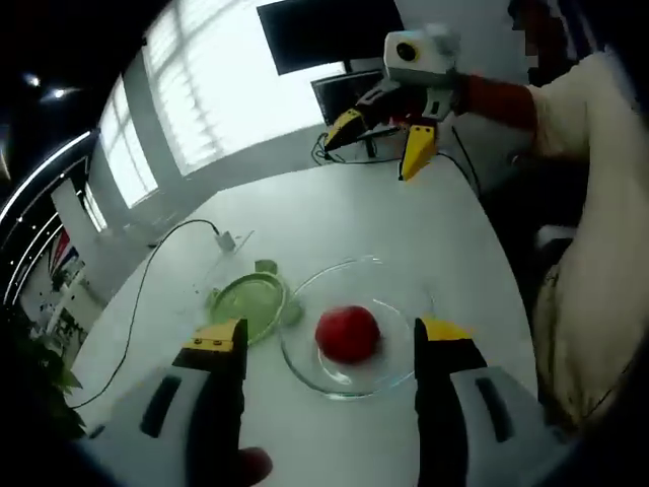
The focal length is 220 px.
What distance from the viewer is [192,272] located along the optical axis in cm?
47.7

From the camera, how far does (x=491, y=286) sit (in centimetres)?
22.9

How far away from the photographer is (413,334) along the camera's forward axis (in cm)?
22.3

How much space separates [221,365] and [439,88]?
28.3 cm

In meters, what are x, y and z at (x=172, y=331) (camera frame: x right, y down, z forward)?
(-0.322, 0.201, 0.313)

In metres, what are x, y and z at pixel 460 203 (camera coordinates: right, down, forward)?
(0.281, -0.064, 0.401)

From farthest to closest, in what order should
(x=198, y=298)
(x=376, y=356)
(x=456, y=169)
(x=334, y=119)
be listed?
(x=334, y=119)
(x=456, y=169)
(x=198, y=298)
(x=376, y=356)

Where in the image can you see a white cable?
[226, 241]

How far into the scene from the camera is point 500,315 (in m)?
0.191

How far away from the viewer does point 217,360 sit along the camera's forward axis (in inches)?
2.58

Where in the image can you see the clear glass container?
(357, 327)

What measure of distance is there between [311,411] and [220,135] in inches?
69.15

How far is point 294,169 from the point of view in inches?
55.44

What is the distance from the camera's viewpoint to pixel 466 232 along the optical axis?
326mm

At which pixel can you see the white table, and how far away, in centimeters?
(385,218), 43.4 centimeters

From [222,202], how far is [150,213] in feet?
8.124

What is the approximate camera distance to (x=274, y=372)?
0.223 metres

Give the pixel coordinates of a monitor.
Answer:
[330,30]

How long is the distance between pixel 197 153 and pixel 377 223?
1.810 metres

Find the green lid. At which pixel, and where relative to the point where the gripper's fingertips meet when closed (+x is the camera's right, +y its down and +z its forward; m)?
(248, 303), offset (-0.140, 0.073, 0.214)

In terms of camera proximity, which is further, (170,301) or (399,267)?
(170,301)

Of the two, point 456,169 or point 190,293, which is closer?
point 190,293
